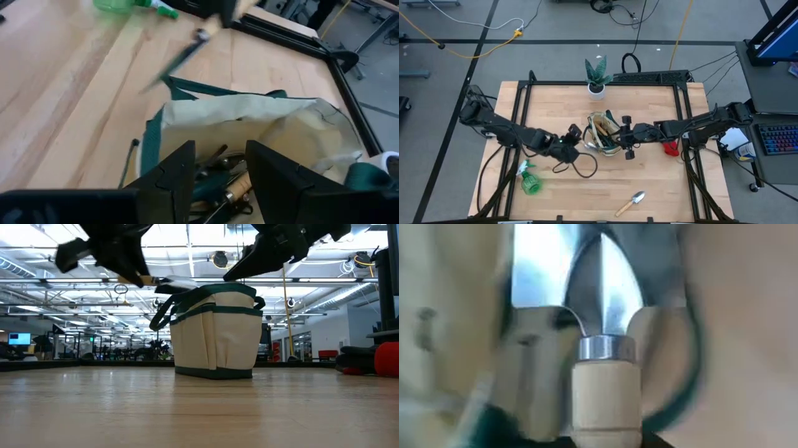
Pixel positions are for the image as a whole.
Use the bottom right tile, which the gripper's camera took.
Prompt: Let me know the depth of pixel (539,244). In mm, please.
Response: 105 millimeters.

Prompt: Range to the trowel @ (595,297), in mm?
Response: 102 millimeters.

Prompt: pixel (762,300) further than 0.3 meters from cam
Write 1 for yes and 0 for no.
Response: 0

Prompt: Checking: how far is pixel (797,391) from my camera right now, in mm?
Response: 229 millimeters.

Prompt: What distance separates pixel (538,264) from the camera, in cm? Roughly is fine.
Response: 10 centimeters.

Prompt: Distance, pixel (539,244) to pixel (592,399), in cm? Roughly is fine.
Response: 4 centimeters.

